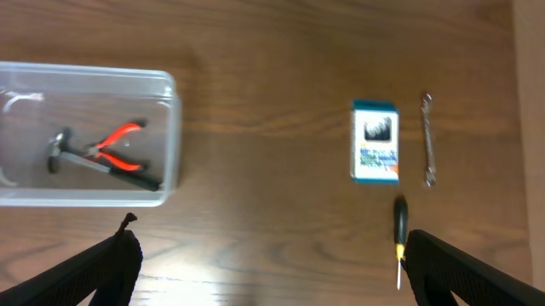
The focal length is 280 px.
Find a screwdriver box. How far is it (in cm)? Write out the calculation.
Pixel: (375, 116)
Endpoints: (352, 141), (398, 141)
Size in the image = 398 − 352 = 46 px
Actual size ≈ 8.1 cm
Distance = focal length × actual size ÷ size in the image = 280 × 8.1 ÷ 46 = 49.3 cm
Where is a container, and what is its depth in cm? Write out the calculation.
Pixel: (82, 99)
Endpoints: (90, 67), (90, 206)
Size in the image = 206 − 67 = 139 px
Actual size ≈ 21.3 cm
Distance = focal length × actual size ÷ size in the image = 280 × 21.3 ÷ 139 = 42.9 cm
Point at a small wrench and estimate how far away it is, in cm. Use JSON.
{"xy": [427, 98], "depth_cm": 51.1}
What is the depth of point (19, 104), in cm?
45.1
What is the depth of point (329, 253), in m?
0.47
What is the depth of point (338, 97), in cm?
49.9
